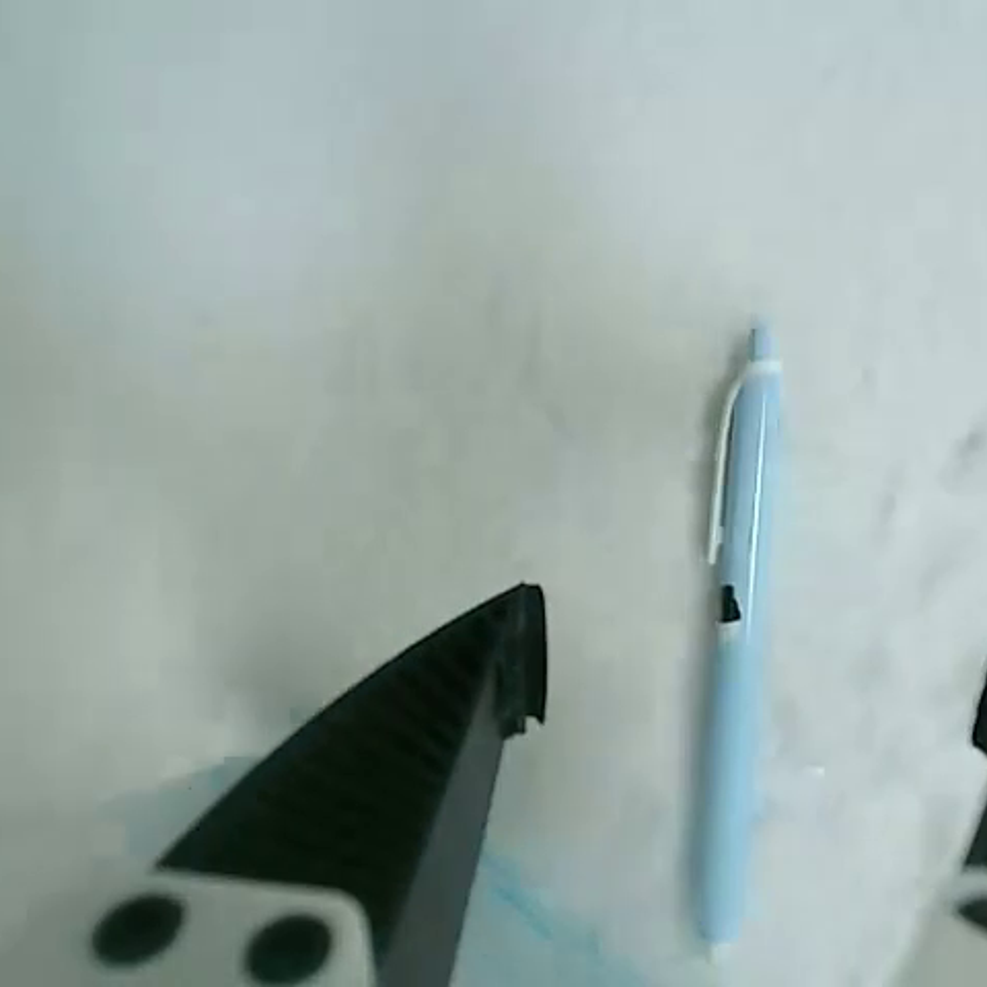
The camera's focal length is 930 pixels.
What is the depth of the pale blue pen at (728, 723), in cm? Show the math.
Real span ≈ 15.9 cm
Edges: (713, 945), (755, 325)
Apparent span = √((755 - 713)² + (945 - 325)²) = 621 px
Depth = focal length · real span / apparent span = 930 · 15.9 / 621 = 23.8 cm
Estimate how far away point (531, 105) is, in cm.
29.0
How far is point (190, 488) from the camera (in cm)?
29.7
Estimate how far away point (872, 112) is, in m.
0.260
